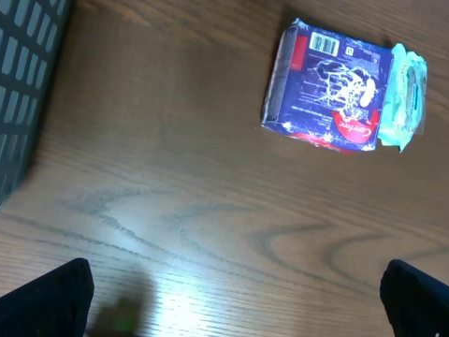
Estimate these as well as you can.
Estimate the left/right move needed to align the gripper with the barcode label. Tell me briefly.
Approximately 9.6 centimeters right.
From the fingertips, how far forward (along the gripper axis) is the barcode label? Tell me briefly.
The barcode label: 28.2 centimeters.
